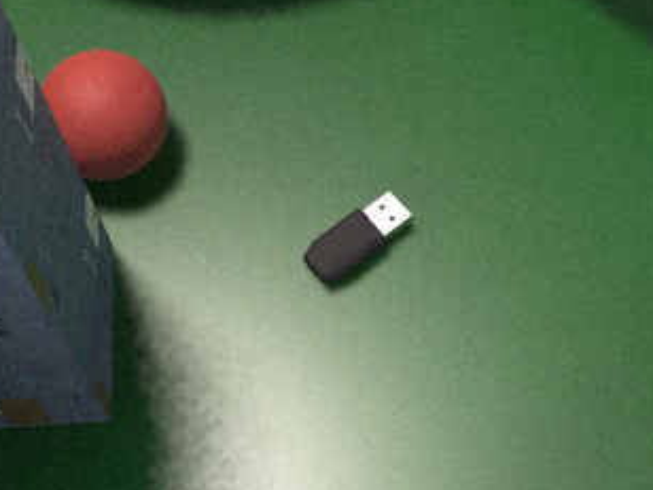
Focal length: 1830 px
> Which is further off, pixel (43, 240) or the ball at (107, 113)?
the ball at (107, 113)
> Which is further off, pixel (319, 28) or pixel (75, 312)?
pixel (319, 28)
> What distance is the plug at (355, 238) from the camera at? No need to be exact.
around 59 cm
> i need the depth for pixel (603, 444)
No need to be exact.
around 57 cm
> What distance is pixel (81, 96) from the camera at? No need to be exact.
around 59 cm
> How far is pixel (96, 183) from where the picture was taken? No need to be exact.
around 62 cm
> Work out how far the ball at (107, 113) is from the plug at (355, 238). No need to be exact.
around 9 cm
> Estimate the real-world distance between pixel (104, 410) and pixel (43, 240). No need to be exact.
around 9 cm
